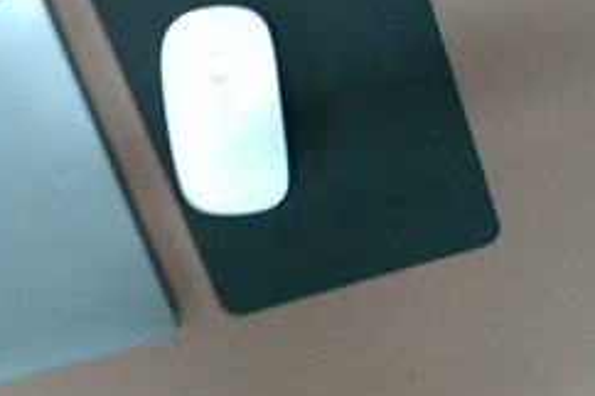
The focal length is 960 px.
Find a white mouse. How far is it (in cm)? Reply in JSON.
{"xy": [220, 60], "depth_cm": 48.0}
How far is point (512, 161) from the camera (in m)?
0.510
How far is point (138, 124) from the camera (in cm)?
51.0
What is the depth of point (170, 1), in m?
0.486
